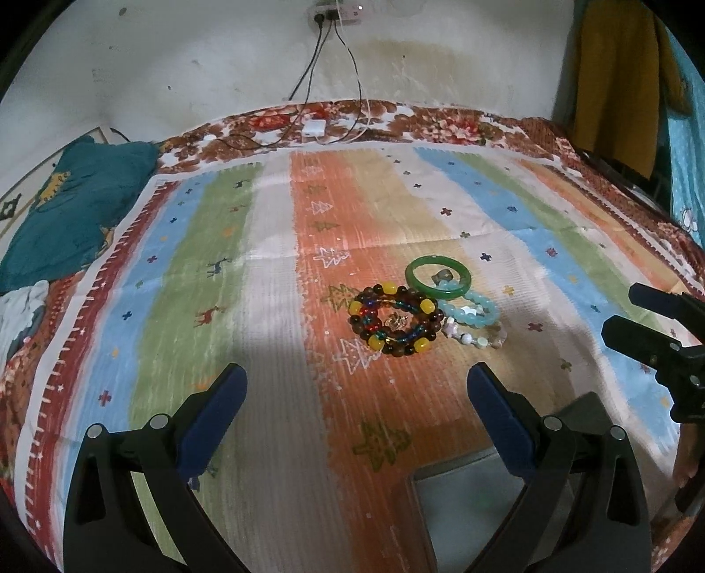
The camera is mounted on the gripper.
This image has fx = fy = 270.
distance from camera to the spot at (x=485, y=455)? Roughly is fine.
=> 159 millimetres
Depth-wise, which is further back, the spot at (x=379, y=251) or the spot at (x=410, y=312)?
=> the spot at (x=379, y=251)
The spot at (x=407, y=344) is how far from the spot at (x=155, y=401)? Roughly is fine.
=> 237 millimetres
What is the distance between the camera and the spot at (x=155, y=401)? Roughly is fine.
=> 178 millimetres
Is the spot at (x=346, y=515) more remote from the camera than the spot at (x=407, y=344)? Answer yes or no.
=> no
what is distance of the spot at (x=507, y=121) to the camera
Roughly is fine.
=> 849 millimetres
